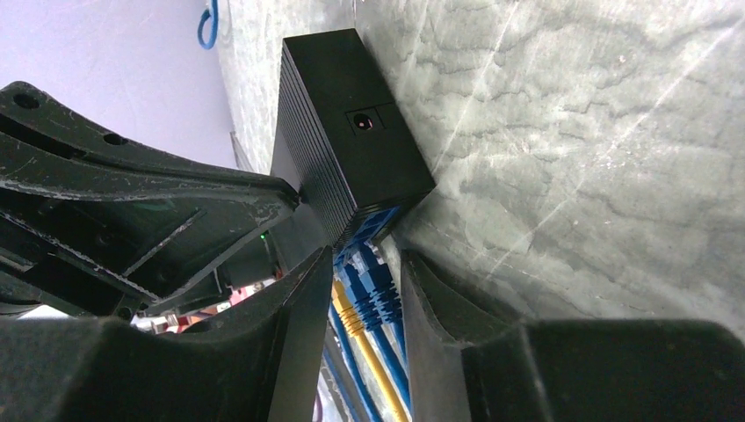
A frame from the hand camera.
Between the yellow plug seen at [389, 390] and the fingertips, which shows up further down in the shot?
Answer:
The yellow plug seen at [389, 390]
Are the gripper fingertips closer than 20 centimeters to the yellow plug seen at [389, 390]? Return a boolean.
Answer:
True
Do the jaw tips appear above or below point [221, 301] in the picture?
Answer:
Above
